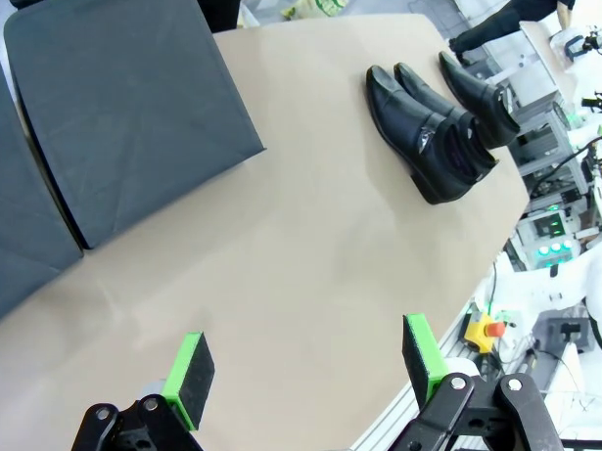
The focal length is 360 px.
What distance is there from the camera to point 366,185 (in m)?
0.537

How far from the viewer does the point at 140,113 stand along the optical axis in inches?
12.01

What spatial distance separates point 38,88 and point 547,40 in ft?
9.647

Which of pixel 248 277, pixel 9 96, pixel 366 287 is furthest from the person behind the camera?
pixel 366 287

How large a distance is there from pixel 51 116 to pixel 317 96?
38.7 cm

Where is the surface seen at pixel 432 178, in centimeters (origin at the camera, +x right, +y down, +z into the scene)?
(21.9, -7.9, 56.5)

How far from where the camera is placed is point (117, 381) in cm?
30.7

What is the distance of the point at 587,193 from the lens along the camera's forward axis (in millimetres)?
1915

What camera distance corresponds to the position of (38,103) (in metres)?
0.242

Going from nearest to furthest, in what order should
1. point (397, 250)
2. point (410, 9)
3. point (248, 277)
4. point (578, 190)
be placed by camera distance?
1. point (248, 277)
2. point (397, 250)
3. point (578, 190)
4. point (410, 9)

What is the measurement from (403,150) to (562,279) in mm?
521

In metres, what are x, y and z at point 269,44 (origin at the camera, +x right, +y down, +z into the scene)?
(-0.049, -0.284, 0.507)

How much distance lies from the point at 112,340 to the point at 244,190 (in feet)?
0.768

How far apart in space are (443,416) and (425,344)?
37 mm

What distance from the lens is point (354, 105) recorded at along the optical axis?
0.568 metres

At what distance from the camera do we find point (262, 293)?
1.353 ft

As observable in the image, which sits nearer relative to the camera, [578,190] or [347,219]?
[347,219]

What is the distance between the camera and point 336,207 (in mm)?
496

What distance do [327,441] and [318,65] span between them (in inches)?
22.32

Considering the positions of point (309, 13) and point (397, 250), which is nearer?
point (397, 250)

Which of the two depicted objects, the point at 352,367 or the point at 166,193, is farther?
the point at 352,367

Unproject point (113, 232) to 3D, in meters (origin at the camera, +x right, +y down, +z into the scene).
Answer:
(-0.168, 0.006, 0.288)

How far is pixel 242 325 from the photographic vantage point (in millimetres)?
391
